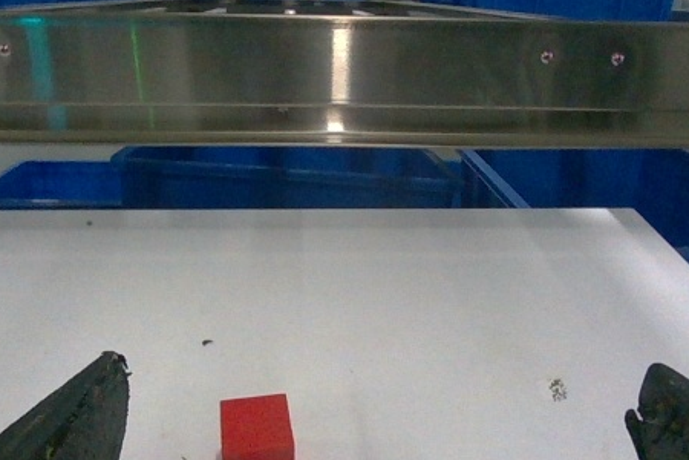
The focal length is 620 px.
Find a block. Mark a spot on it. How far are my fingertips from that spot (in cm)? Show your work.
Where the fingertips would meet: pixel (380, 380), depth ≈ 10.1 cm
Block: pixel (256, 442), depth ≈ 29.2 cm
Forward = object depth − fingertip depth = 29.2 − 10.1 = 19.1 cm
Right of the fingertips ≈ -4.2 cm
Down from the fingertips ≈ 7.2 cm
Distance = √(forward² + right² + down²) = √(19.1² + (-4.2)² + 7.2²) = 20.8 cm
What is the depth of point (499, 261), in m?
0.501
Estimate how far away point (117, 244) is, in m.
0.506
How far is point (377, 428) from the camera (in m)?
0.345
